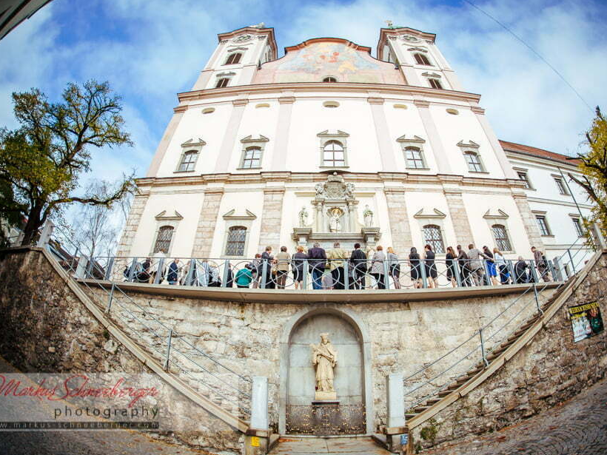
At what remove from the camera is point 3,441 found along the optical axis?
16.8 feet

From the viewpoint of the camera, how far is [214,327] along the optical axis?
8.90 meters

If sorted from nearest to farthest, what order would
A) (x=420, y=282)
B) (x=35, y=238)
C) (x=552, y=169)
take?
(x=420, y=282), (x=35, y=238), (x=552, y=169)

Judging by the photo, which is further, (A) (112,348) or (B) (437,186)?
(B) (437,186)

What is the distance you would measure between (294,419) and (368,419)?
191cm

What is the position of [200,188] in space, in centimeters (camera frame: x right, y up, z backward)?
(-517, 200, -1603)

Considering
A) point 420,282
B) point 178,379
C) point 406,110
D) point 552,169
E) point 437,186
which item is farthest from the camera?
point 552,169

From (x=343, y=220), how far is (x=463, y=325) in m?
6.94

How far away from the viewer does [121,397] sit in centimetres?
689

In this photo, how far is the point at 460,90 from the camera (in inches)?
826

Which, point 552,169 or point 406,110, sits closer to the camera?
point 406,110

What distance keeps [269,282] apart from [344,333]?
2666 millimetres

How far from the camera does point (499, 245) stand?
46.6 feet

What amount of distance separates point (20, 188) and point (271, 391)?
1337 centimetres

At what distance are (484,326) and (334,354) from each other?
4481 millimetres

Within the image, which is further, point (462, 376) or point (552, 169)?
point (552, 169)

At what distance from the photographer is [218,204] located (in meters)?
15.2

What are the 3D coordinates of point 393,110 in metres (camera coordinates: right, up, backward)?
(5.56, 7.21, -18.78)

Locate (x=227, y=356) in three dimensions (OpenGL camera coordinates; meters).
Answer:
(-2.04, -3.50, -8.61)

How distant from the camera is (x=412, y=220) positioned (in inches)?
566

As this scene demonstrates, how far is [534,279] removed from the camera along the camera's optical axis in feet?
29.7

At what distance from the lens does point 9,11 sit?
3851 millimetres

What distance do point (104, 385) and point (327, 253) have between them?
7.33 metres
